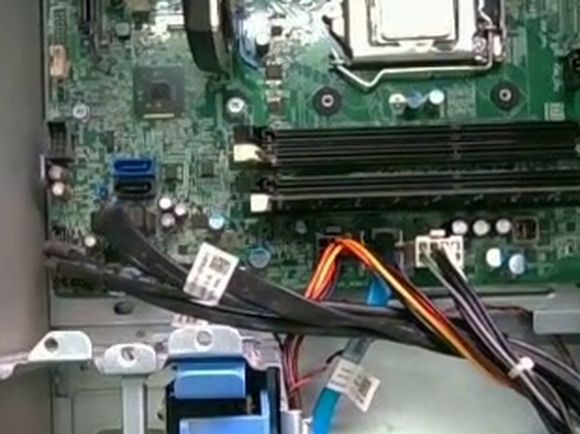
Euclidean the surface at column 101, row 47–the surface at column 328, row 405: 7.0 inches.
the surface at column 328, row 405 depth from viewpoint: 10.8 inches.
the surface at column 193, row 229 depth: 12.3 inches.
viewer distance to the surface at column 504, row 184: 12.3 inches.
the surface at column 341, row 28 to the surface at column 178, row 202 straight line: 4.0 inches.
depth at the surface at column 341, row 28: 12.8 inches.
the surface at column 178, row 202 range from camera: 12.3 inches.
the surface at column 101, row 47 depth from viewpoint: 12.7 inches.
